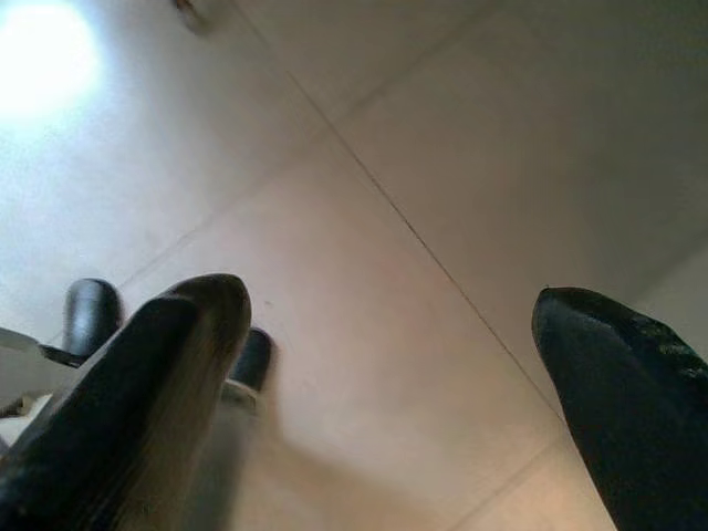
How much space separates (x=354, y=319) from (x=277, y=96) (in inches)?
13.38

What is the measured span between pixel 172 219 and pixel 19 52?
32.1 centimetres

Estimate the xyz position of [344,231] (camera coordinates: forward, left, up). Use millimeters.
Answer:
(643, 15, 43)

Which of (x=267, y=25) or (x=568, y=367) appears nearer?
(x=568, y=367)

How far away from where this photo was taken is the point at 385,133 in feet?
2.143

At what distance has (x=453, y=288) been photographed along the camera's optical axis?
0.647 metres

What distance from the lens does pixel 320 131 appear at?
64.7 cm

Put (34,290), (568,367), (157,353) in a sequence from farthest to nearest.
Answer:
(34,290) → (568,367) → (157,353)

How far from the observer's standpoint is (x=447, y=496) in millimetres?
633

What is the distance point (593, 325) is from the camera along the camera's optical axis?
77mm

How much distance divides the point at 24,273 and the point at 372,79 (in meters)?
0.567

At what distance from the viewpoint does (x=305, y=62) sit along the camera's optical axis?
648 millimetres

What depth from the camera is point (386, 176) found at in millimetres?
650

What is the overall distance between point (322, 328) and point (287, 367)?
75 mm

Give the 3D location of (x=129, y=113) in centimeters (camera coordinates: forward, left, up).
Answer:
(63.4, 32.2, 21.2)

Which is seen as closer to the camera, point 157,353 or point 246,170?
point 157,353

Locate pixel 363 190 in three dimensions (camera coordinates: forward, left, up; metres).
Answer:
(0.648, -0.012, 0.102)

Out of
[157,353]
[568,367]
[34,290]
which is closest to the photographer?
[157,353]

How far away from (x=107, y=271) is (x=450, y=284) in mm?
487

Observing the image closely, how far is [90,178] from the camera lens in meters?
0.629

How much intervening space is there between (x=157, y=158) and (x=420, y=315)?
43.8 centimetres

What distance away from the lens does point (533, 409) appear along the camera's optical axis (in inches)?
25.36
